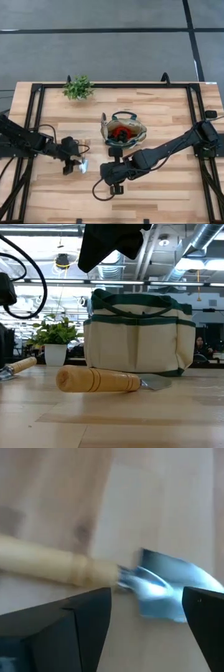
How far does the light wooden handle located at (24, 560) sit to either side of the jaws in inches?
left 2.7
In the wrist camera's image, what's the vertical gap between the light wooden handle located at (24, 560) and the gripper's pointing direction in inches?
up 0.7
